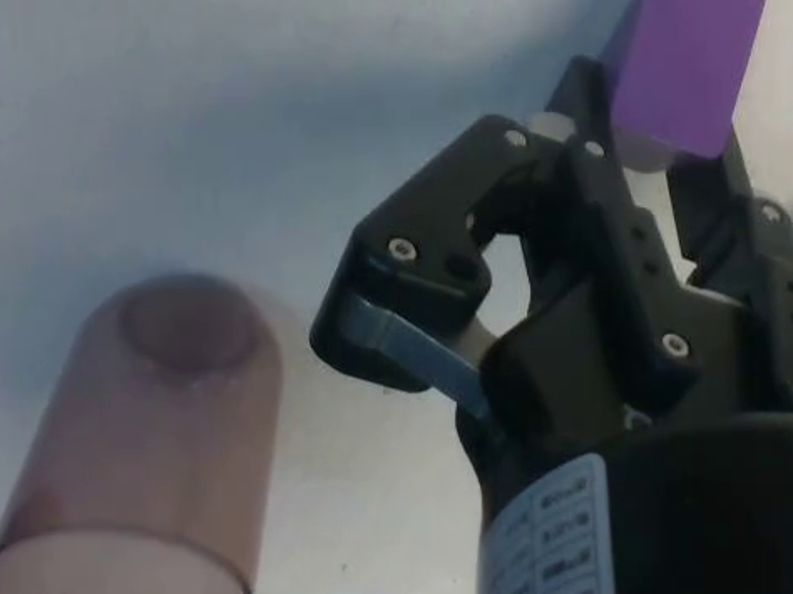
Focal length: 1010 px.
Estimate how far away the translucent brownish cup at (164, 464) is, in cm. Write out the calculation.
Real size ≈ 6.3 cm
Edges: (32, 446), (267, 479)
Size in the image = √((267 − 32)² + (479 − 446)²) = 237 px
Distance from the camera = focal length × real size / size in the image = 1010 × 6.3 / 237 = 26.8 cm
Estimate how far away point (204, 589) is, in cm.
26.6
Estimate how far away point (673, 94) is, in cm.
23.4
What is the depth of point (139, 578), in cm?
26.1
